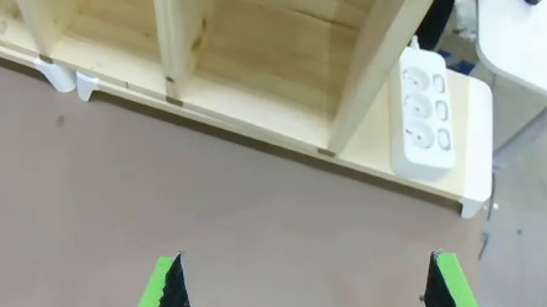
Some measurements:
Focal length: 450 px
What's the minimum gripper opening that fits around the white power strip at pixel x=422, y=133 (inches)? Tell me briefly.
Answer:
Close to 3.0 inches.
Estimate how far from the lens the white power strip at pixel x=422, y=133 is. In inches, please. Tell me briefly.
Answer:
I'd estimate 20.4 inches.
